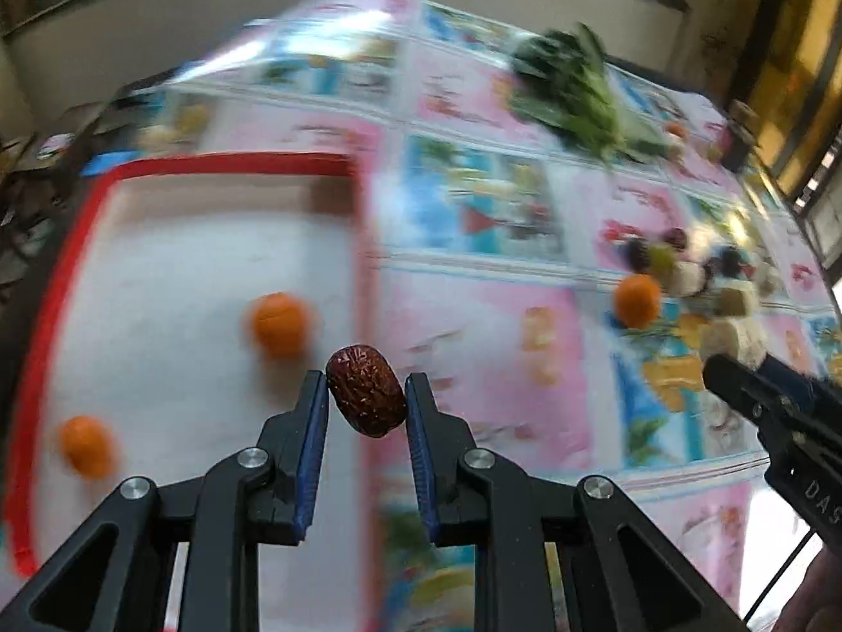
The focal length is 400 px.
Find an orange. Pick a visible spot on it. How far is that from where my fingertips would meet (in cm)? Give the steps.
Where the fingertips would meet: pixel (365, 383), depth ≈ 13.1 cm
Orange: pixel (279, 322), depth ≈ 18.5 cm
Ahead = object depth - fingertip depth = 18.5 - 13.1 = 5.4 cm
Right of the fingertips ≈ -4.1 cm
Down from the fingertips ≈ -1.4 cm
Distance = √(ahead² + right² + down²) = √(5.4² + (-4.1)² + (-1.4)²) = 6.9 cm
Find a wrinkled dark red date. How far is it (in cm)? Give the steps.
Position in the image: (364, 386)
Edges: (344, 347), (387, 432)
Size in pixels = √((387 - 344)² + (432 - 347)²) = 95 px
Physical size ≈ 2.8 cm
Distance = focal length × physical size / size in pixels = 400 × 2.8 / 95 = 11.8 cm
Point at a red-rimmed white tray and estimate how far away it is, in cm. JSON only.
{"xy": [139, 343], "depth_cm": 20.4}
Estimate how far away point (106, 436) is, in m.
0.157
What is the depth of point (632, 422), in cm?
18.3
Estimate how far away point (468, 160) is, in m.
0.310
